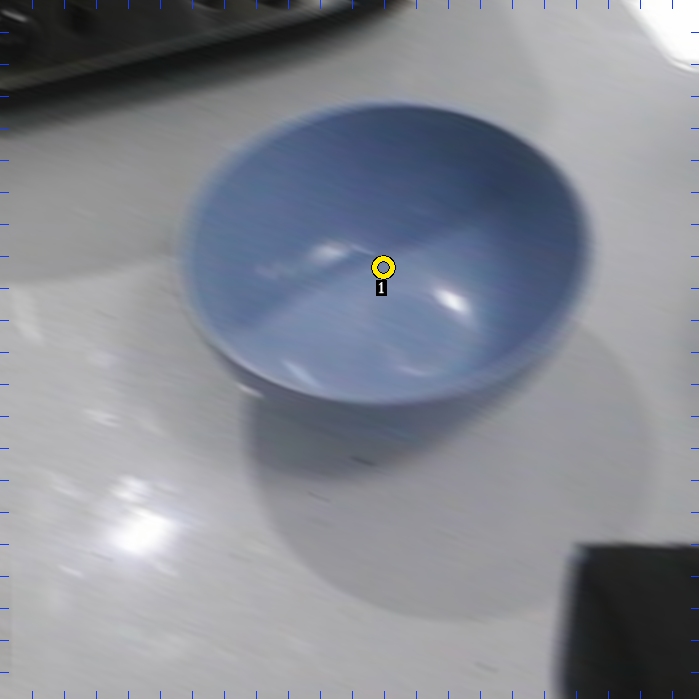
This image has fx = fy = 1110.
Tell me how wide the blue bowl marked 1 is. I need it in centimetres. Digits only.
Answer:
13.3
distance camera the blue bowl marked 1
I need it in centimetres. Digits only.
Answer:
42.1
